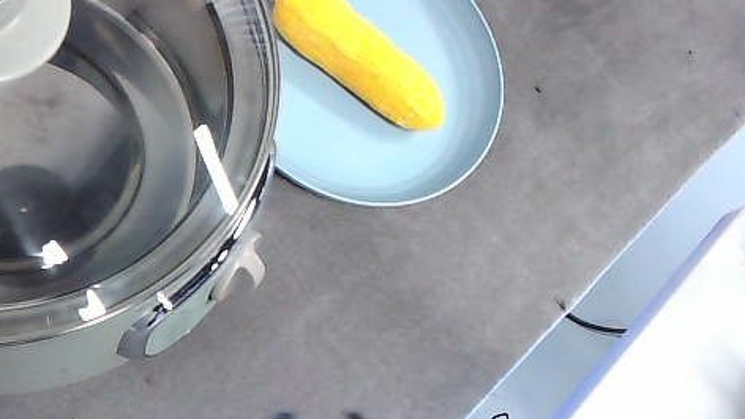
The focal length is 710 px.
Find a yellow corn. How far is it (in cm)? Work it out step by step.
Pixel: (322, 26)
Endpoints: (337, 80), (380, 32)
Apparent size = √((380 - 337)² + (80 - 32)²) = 64 px
Physical size ≈ 4.1 cm
Distance from the camera = focal length × physical size / apparent size = 710 × 4.1 / 64 = 45.5 cm
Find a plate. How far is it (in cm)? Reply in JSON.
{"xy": [343, 152], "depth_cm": 46.4}
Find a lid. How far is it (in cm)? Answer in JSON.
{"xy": [38, 89], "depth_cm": 36.5}
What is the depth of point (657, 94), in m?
0.552
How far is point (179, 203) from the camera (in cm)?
34.2
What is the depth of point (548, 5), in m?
0.543
